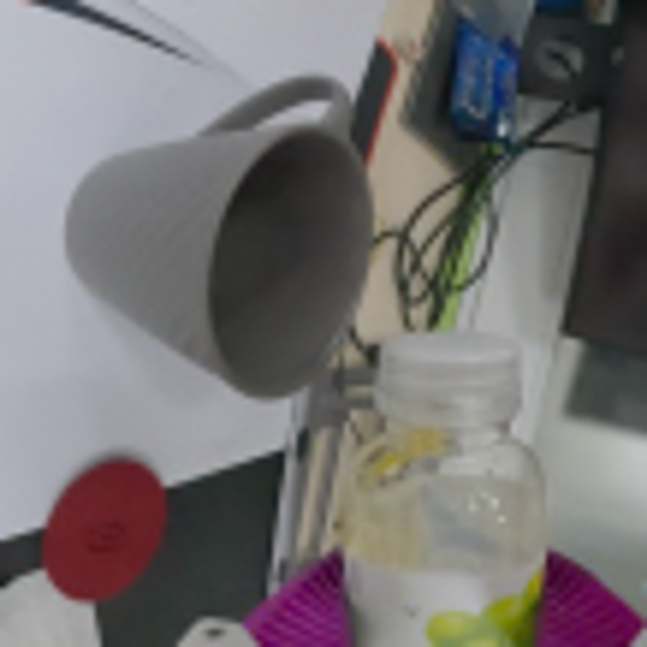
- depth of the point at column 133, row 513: 24.9 cm
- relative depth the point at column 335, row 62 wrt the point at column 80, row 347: 9.1 cm
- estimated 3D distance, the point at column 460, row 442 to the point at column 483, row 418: 0.7 cm
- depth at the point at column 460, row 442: 10.4 cm
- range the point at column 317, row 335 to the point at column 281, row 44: 17.0 cm
